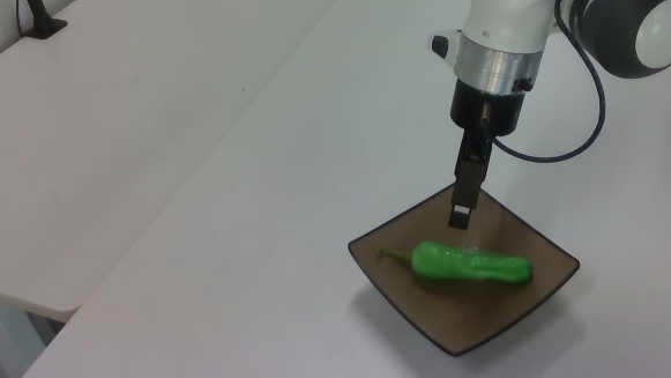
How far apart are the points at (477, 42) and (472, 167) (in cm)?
12.9
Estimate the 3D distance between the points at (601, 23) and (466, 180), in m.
0.209
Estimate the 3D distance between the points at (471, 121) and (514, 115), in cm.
4.6
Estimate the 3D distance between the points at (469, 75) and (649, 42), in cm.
17.6
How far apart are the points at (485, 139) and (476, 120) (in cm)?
2.3
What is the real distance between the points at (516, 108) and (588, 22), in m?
0.123
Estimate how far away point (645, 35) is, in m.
0.621
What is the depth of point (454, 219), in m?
0.772
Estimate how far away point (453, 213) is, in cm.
77.8
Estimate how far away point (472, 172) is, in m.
0.728
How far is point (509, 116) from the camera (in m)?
0.737
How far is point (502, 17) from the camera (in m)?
0.681
